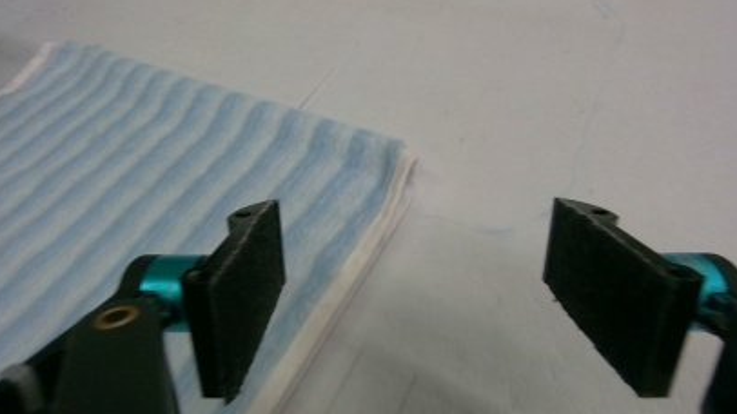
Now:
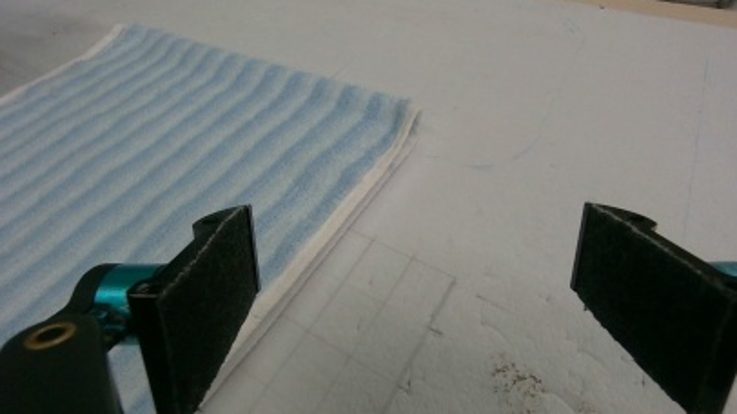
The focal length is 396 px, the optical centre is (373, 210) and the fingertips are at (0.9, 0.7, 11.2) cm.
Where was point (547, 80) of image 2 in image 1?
[578, 93]
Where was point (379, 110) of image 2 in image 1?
[362, 154]
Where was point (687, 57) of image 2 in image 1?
out of view
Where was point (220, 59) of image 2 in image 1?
[167, 86]
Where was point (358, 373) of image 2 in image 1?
out of view
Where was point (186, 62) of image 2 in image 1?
[126, 92]
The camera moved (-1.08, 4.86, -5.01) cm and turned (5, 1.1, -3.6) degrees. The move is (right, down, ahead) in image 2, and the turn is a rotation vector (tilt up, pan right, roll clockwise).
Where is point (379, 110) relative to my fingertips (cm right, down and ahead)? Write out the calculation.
In image 1: (362, 154)
Lens distortion: small
With the camera's turn undone = (362, 154) rotated by (-5, -1.1, 3.6) degrees = (357, 188)
Shift in y = 188 - 110 = 78 px
Pixels from centre = 188 - 210 = -22 px
Depth = (focal length · move down - pixels from centre · move ahead) / shift = (396 · 4.86 - (-22) · (-5.01)) / 78 = (1924.56 - 110.22) / 78 = 1814.34 / 78 = 23.3 cm
Right of the camera = (x - centre x) · depth / focal length = (379 - 373) · 23.3 / 396 = 0.4 cm
Down from the camera = (y - centre y) · depth / focal length = (110 - 210) · 23.3 / 396 = -5.9 cm
From the fingertips = (right, down, depth) - fingertips = (0.4, -5.9, 23.3) - (0.9, 0.7, 11.2) = (-0.5, -6.6, 12.1) cm
Between the fingers? no
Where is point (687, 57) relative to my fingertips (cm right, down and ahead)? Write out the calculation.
In image 1: out of view, so can't triangulate
Estimated depth ≈ 24.3 cm
Right of the camera ≈ 19.5 cm
Down from the camera ≈ -9.5 cm
From the fingertips = (right, down, depth) - fingertips = (19.5, -9.5, 24.3) - (0.9, 0.7, 11.2) = (18.6, -10.2, 13.1) cm
Between the fingers? no
